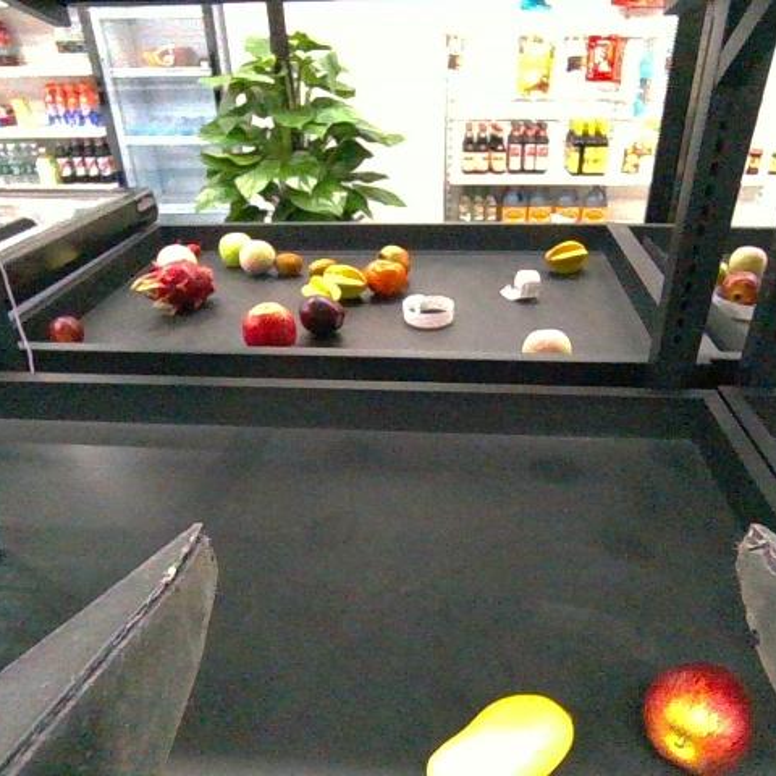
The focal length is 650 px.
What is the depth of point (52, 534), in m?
0.741
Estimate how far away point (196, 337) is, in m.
1.188
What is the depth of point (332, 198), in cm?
228.2
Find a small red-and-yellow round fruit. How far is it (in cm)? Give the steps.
Pixel: (695, 715)
Edges: (644, 719), (750, 719)
Span in the image = 750 - 644 = 106 px
True span ~ 7.7 cm
Distance = focal length * true span / span in the image = 650 * 7.7 / 106 = 47.2 cm
